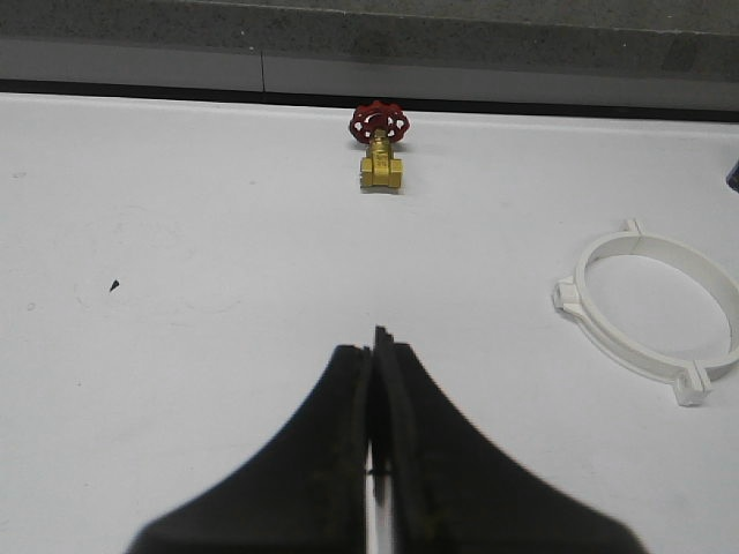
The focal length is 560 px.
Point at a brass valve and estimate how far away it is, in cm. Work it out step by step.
Pixel: (378, 124)
Edge pixels: (377, 186), (380, 102)
Size in pixels = √((380 - 377)² + (186 - 102)²) = 84 px
Real size ≈ 7.3 cm
Depth = focal length × real size / size in pixels = 560 × 7.3 / 84 = 48.7 cm
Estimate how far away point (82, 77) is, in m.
0.532
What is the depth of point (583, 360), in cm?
37.7
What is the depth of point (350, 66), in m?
0.529
